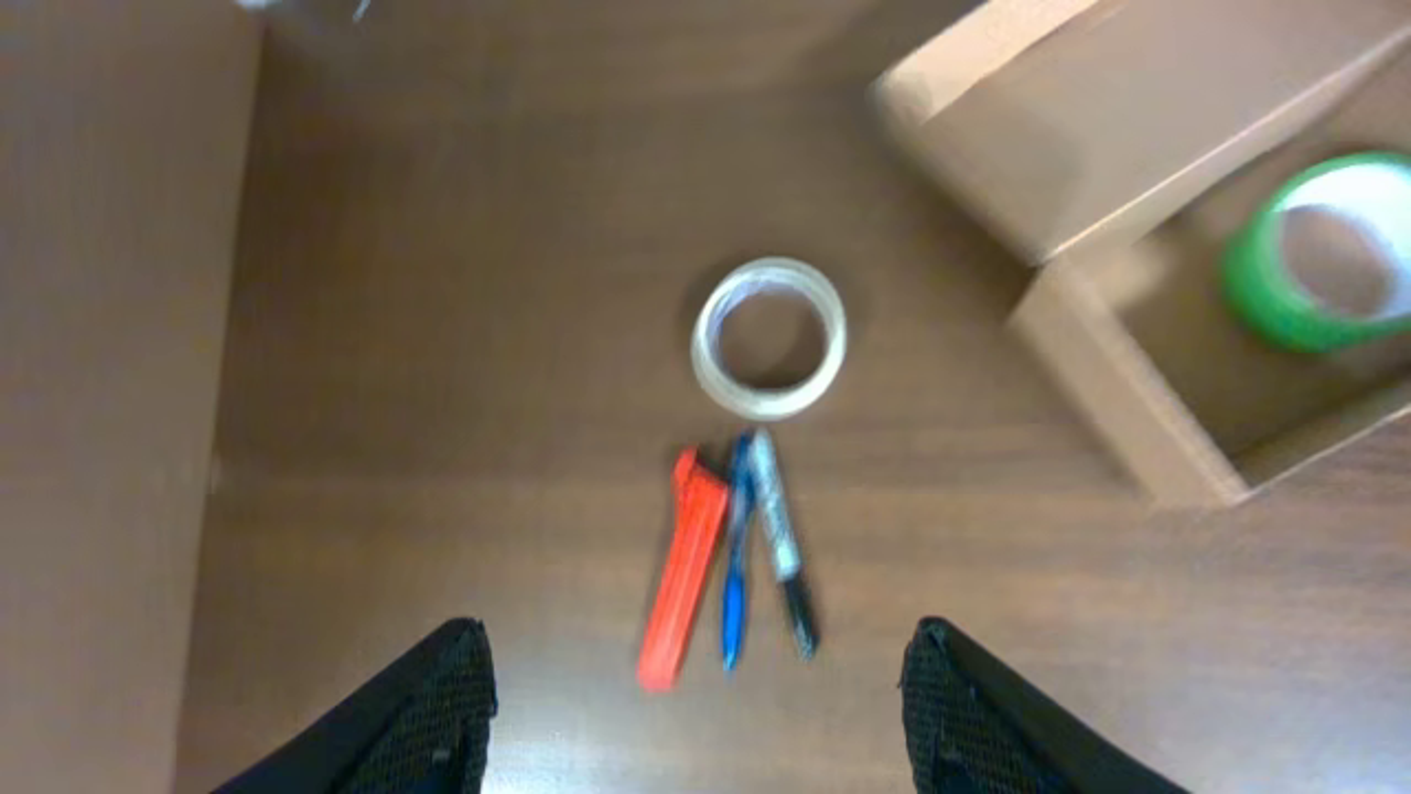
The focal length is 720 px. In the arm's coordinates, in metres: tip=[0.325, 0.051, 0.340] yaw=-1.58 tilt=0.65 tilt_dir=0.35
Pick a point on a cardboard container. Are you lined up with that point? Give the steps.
Cardboard container: pixel (1114, 151)
Going straight down, the gripper lands at: (856, 539)
Error right in the image ≈ 0.134 m
Error up in the image ≈ 0.197 m
Image right, in the arm's axes = (cos(yaw), sin(yaw)) = (cos(-1.58), sin(-1.58)) = (-0.009, -1.000)
Image up, in the arm's axes = (-sin(yaw), cos(yaw)) = (1.000, -0.009)
Move = error right × image right + error up × image up = 0.134 × (-0.009, -1.000) + 0.197 × (1.000, -0.009) = (0.196, -0.136) m
Target = tip + move = (0.325, 0.051) + (0.196, -0.136) = (0.521, -0.085) m
Length of the move = √(0.196² + (-0.136)²) = 0.239 m
Lined up (within 0.02 m)? 0.239 ≥ 0.02, so no
